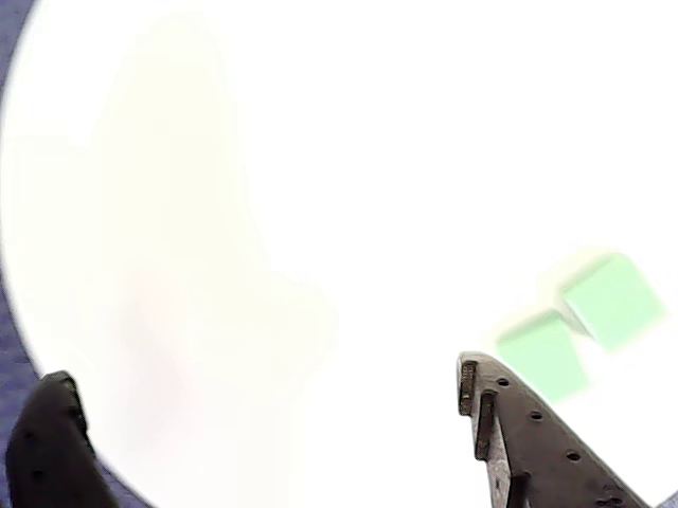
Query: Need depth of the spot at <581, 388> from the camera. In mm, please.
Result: roughly 186 millimeters
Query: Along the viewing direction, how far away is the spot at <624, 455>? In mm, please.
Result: roughly 185 millimeters
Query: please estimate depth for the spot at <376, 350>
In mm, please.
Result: roughly 198 millimeters
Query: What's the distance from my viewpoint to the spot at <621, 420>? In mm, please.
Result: roughly 185 millimeters
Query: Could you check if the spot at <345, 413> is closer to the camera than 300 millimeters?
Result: yes
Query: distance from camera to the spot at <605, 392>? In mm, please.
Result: roughly 185 millimeters
